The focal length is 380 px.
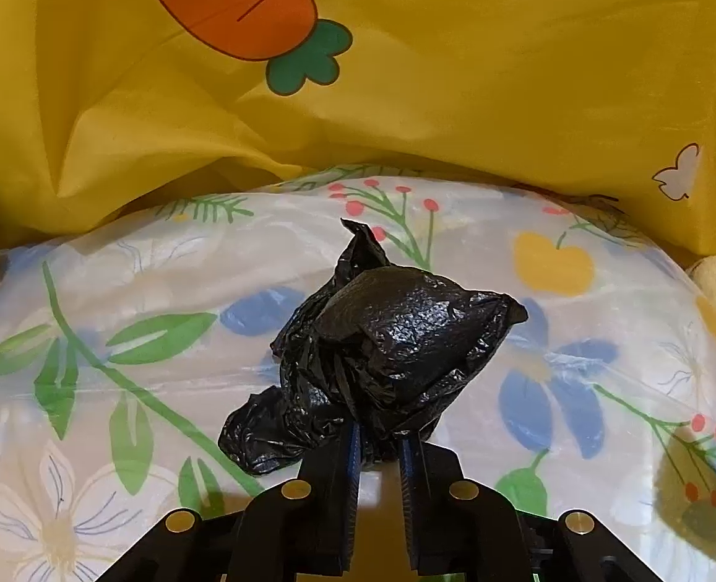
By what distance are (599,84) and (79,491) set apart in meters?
0.350

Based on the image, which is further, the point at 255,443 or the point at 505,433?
the point at 505,433

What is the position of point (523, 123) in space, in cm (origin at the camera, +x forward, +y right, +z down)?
(22.4, 11.1, -11.8)

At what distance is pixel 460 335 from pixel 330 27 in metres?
0.231

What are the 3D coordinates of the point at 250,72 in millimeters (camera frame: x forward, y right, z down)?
(230, -78, -157)

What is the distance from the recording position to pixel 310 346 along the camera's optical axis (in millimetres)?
115

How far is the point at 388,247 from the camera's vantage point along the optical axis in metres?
0.227

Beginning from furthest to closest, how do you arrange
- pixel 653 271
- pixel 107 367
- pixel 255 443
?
1. pixel 653 271
2. pixel 107 367
3. pixel 255 443

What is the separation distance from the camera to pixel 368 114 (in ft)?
0.803

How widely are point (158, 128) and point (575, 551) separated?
0.896ft

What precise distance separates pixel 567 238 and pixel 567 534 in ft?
0.797

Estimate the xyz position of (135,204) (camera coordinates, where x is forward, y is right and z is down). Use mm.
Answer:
(223, -152, -62)

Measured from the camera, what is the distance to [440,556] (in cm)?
6.1

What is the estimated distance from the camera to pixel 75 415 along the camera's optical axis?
0.127 metres

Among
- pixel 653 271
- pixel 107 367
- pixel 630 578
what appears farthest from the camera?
pixel 653 271

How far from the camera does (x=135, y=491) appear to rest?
11.2cm

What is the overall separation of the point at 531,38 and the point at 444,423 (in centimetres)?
22.3

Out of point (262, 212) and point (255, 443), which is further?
point (262, 212)

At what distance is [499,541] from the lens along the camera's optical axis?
5.7 centimetres

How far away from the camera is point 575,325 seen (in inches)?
7.97

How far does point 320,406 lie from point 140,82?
0.748 ft

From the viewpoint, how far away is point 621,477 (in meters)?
0.129

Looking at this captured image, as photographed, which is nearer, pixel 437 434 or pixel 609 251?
pixel 437 434
